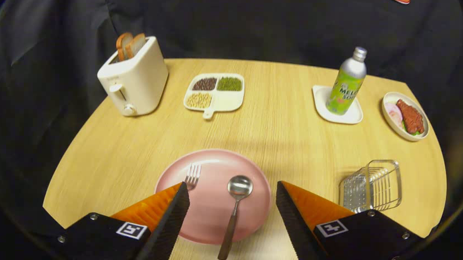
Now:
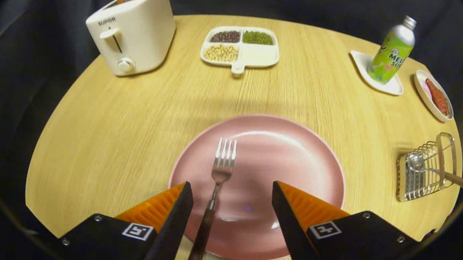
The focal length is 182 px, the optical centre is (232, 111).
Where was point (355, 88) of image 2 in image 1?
[308, 122]
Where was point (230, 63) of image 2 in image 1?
[204, 109]
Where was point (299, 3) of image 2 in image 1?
[273, 43]
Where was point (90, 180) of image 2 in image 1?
[104, 189]
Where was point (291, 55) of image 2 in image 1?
[256, 96]
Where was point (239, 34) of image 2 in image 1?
[216, 80]
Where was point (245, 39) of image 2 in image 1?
[219, 85]
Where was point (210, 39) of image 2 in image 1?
[192, 87]
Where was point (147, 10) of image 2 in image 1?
[142, 67]
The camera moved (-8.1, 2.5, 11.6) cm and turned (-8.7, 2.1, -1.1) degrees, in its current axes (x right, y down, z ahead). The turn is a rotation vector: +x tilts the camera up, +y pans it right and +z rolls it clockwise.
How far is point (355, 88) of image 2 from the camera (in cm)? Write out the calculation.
Same point in image 1: (308, 122)
Lens distortion: too large to triangulate
Estimated depth: about 30.7 cm
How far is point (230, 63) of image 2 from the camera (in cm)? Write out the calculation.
Same point in image 1: (204, 109)
Lens distortion: too large to triangulate
Estimated depth: about 32.4 cm
